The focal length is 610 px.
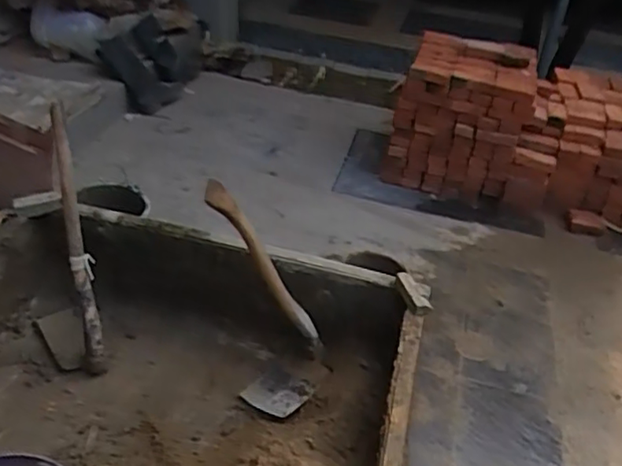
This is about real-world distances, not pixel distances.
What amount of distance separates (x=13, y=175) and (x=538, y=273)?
5.775ft

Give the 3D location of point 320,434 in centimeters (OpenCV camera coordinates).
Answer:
(2.4, 48.7, 147.4)

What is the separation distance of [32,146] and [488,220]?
1.80 meters

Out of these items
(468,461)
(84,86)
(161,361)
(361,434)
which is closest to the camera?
(361,434)

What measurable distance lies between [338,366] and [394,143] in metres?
1.13

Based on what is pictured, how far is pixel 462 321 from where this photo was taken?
2004mm

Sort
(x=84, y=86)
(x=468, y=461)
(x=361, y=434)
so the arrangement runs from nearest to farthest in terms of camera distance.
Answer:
(x=361, y=434) < (x=468, y=461) < (x=84, y=86)

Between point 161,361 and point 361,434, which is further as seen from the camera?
point 161,361

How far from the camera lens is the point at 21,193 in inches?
71.65

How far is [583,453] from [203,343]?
1.11 meters

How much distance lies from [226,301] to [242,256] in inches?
5.93

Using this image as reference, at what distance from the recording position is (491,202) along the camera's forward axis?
2.56 meters

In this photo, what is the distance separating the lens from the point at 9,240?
168.1cm

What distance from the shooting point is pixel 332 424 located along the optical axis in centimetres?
149.0

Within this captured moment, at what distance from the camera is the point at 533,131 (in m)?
2.34

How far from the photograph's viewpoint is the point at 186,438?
1.60 meters

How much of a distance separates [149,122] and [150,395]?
143.3 cm

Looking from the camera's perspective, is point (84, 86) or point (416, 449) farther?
point (84, 86)

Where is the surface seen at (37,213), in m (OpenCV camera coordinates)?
(-0.790, -0.056, 1.766)

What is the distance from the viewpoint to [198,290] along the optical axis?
70.97 inches

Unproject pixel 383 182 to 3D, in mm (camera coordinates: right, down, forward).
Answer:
(300, -211, 2544)

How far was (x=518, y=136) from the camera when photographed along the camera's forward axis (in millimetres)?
2337
